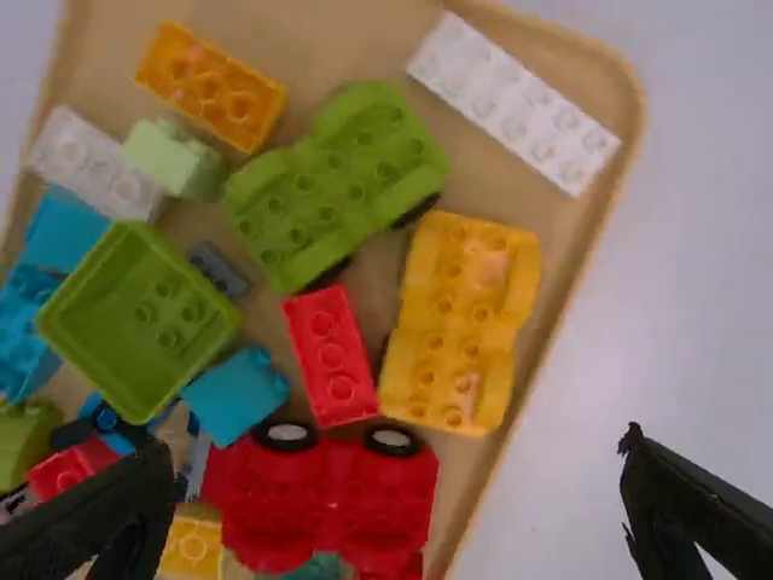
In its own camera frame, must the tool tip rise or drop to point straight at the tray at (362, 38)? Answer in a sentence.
I'd say up.
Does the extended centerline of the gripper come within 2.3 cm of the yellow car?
No.
